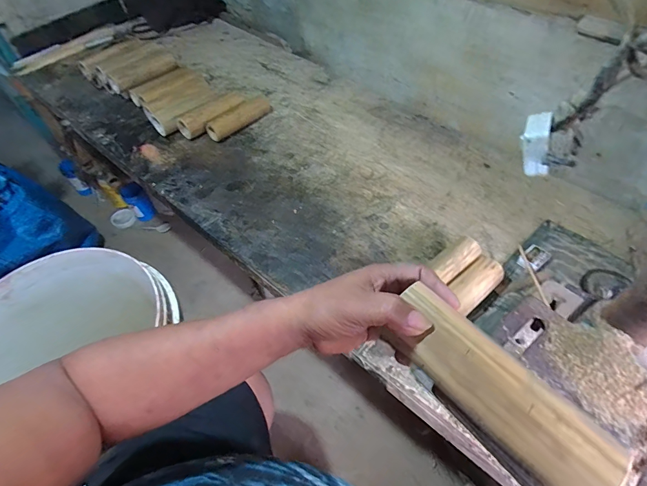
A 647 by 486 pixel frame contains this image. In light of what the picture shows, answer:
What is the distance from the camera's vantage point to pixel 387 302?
0.909ft

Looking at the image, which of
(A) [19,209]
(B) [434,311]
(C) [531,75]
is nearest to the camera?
(B) [434,311]

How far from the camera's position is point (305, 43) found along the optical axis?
4.011 ft

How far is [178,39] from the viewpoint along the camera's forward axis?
4.189 feet

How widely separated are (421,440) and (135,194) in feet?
4.161

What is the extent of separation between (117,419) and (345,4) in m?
1.099

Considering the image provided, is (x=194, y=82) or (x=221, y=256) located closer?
(x=194, y=82)

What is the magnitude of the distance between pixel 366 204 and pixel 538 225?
0.364 metres

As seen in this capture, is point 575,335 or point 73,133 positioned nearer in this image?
point 575,335

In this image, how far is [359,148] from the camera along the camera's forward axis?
0.927 meters

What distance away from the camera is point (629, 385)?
318 millimetres

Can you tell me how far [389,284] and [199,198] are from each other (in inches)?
23.67

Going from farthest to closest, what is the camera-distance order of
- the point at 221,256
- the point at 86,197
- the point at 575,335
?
the point at 86,197, the point at 221,256, the point at 575,335

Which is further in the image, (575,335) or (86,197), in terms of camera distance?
(86,197)

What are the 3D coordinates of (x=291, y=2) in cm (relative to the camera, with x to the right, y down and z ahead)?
(-10.0, -75.1, 116.6)

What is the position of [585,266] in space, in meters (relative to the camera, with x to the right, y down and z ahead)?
(0.497, 0.045, 0.705)

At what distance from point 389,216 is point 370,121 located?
346 millimetres

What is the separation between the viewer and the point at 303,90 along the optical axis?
1105 millimetres

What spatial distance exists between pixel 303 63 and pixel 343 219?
0.699 meters

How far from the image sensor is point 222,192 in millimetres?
824

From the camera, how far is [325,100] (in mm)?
1078

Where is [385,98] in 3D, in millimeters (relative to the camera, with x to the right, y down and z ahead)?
(184, -425, 1097)
